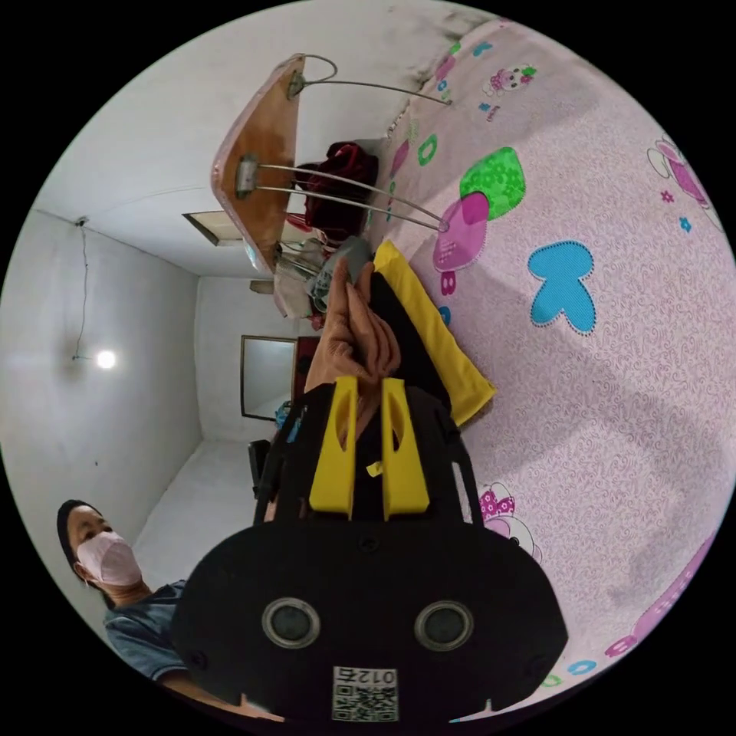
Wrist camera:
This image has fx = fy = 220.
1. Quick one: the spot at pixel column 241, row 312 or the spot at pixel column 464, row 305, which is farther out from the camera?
the spot at pixel column 241, row 312
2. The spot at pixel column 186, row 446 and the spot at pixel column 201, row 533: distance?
2.43 meters
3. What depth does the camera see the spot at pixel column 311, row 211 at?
0.85 meters
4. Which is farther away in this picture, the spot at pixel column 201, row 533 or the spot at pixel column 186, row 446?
the spot at pixel column 186, row 446
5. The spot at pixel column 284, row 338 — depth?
4.67 meters
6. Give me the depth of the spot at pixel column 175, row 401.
3.51 meters
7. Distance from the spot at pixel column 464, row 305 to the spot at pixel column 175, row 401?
5.34 meters
